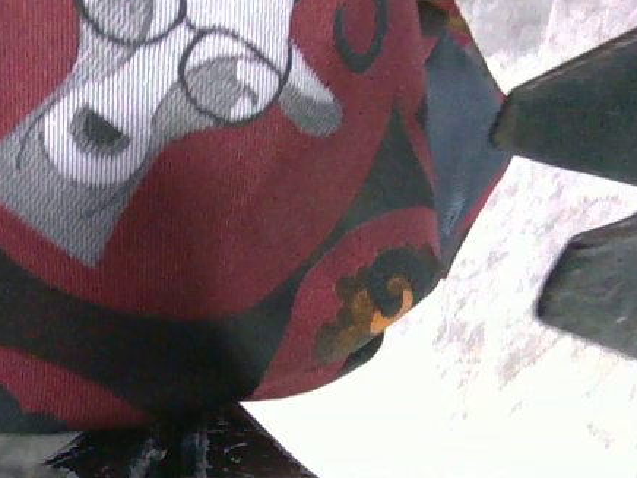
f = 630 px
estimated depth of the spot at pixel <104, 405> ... 0.082 m
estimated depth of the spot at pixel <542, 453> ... 0.272 m
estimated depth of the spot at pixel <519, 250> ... 0.239 m
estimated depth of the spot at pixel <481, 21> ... 0.208 m
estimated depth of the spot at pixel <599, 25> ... 0.254 m
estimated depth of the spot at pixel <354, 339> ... 0.100 m
